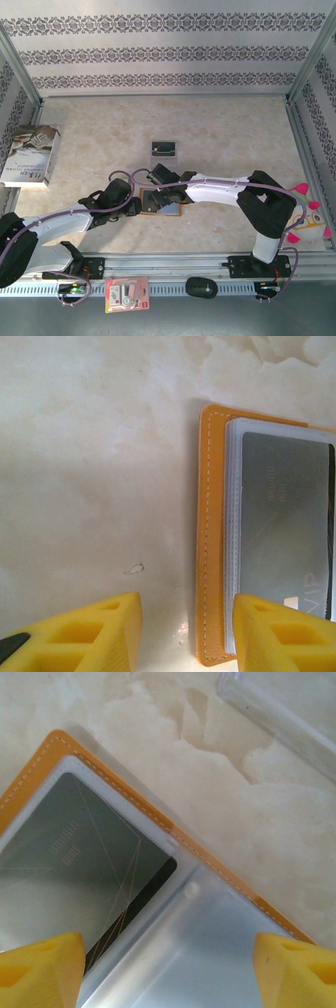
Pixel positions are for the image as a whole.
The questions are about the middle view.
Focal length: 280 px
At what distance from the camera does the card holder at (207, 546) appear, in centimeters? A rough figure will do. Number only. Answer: 11
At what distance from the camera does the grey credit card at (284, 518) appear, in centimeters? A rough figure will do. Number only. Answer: 11
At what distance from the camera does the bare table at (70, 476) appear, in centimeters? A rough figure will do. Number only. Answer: 10
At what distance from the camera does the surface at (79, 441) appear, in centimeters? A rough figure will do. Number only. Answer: 10
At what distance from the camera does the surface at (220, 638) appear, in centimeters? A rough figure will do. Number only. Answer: 11
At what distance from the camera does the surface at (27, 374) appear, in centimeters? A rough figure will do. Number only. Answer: 10
